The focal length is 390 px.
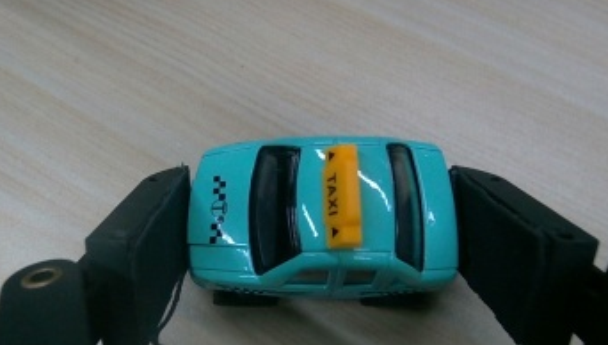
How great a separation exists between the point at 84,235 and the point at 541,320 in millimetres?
114

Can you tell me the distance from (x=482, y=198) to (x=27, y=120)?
0.448 ft

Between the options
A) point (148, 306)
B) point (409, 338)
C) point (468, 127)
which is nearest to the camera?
point (148, 306)

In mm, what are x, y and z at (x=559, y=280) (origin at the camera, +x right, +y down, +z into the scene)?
(43, 18, 67)

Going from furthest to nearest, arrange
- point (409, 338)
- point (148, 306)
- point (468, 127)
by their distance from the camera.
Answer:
point (468, 127) > point (409, 338) > point (148, 306)

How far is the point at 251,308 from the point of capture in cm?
10.5

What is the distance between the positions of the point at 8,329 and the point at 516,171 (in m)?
0.127

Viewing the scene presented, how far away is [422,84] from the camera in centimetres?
12.9

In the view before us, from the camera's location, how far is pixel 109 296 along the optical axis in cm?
6.4

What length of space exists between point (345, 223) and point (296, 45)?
82 mm

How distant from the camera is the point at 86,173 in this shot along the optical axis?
0.117 meters

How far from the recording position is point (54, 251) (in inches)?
4.29

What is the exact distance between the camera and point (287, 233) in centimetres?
7.9

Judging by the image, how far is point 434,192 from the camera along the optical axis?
0.084 m

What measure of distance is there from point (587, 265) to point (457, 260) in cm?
2.2

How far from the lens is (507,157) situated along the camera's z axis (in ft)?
0.398

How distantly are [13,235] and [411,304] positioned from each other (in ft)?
0.382

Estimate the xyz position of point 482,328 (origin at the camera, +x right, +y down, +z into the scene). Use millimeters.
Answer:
(47, 41, 105)

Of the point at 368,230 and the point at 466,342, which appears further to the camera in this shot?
the point at 466,342

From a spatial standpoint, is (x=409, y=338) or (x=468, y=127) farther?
(x=468, y=127)

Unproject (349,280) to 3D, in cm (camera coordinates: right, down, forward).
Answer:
(0.9, 2.1, 7.8)

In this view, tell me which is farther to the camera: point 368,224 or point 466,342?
point 466,342

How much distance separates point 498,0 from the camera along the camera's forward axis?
141mm
